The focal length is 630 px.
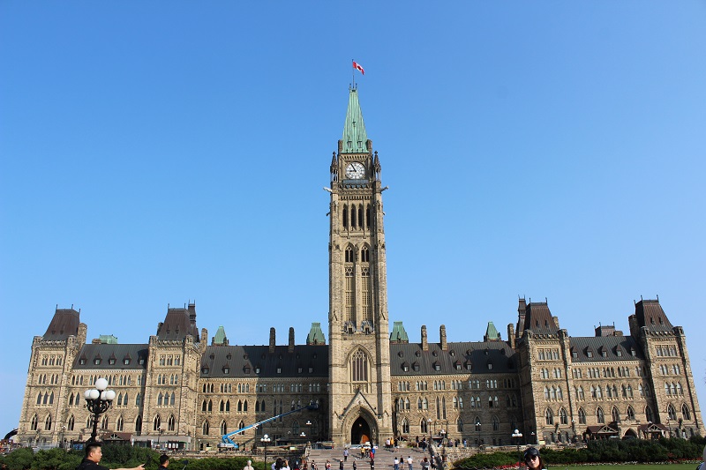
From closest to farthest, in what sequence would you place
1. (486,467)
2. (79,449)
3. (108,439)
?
1. (486,467)
2. (79,449)
3. (108,439)

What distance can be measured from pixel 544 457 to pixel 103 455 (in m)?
38.7

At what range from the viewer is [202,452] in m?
68.5

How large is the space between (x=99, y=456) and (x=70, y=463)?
47.9m

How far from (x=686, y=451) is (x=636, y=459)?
14.5ft

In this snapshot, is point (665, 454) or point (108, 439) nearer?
point (665, 454)

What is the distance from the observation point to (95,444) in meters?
8.94

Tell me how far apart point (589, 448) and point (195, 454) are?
40.7 m

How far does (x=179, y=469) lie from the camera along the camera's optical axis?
177 ft

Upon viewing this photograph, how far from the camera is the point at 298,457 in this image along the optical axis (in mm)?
68125

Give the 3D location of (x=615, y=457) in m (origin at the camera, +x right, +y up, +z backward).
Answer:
(23.70, -20.07, -56.44)

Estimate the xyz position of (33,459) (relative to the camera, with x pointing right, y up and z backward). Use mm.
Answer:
(-27099, -19063, -52969)

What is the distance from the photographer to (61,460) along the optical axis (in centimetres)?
5312

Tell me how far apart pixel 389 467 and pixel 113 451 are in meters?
25.1

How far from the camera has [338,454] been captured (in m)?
69.6

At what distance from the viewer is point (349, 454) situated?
69.6m

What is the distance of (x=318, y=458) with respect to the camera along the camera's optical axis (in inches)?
2581

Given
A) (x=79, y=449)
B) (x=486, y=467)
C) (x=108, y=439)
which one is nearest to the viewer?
(x=486, y=467)

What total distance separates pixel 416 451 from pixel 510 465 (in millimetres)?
19850

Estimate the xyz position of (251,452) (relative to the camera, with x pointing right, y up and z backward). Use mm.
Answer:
(-11961, -25579, -73375)

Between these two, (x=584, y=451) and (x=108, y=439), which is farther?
(x=108, y=439)

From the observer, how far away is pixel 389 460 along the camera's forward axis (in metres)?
63.9

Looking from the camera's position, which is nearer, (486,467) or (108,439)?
(486,467)
